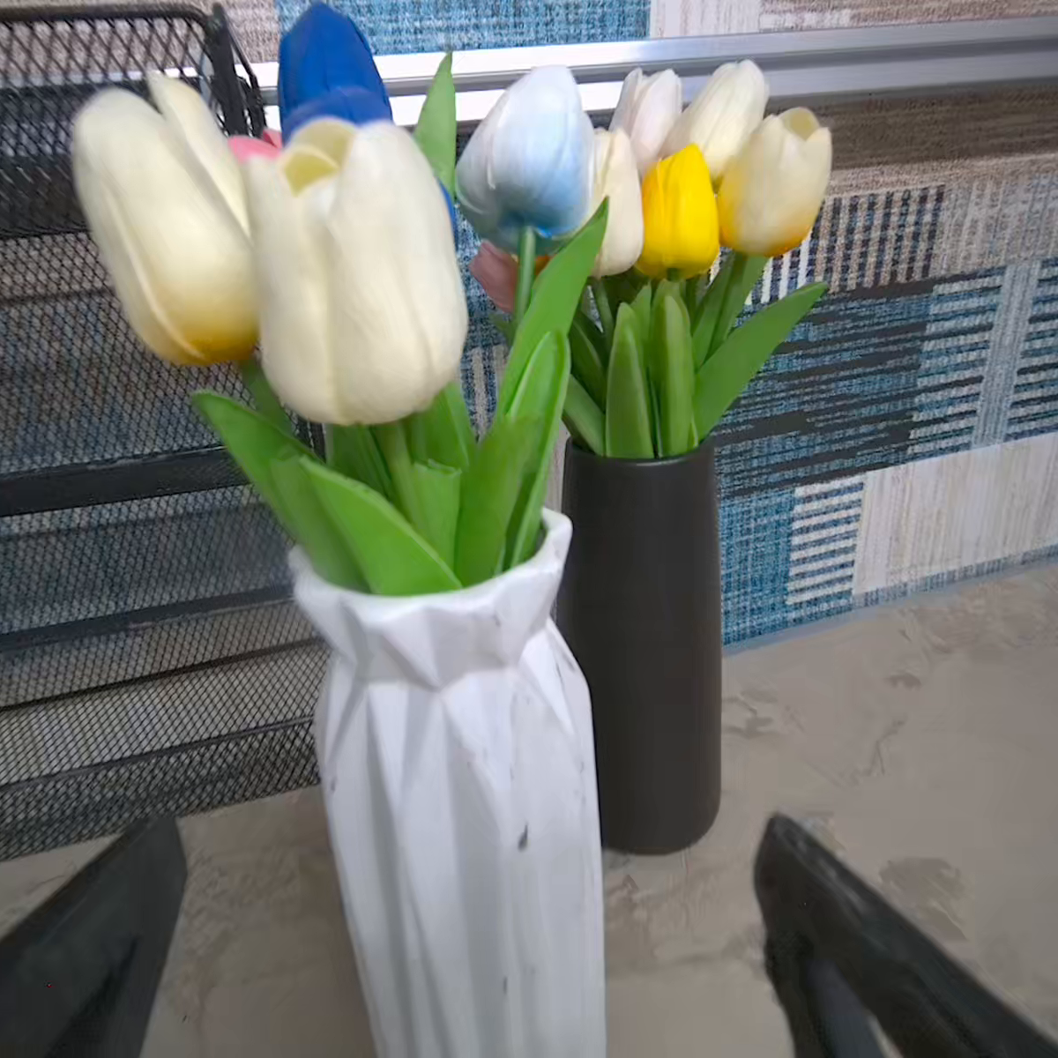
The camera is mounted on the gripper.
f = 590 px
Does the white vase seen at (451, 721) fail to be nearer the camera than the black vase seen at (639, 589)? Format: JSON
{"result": "no"}
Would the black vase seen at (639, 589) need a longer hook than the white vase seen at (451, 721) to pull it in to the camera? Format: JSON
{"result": "yes"}
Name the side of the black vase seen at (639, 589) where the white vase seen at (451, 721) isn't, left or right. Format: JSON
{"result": "right"}
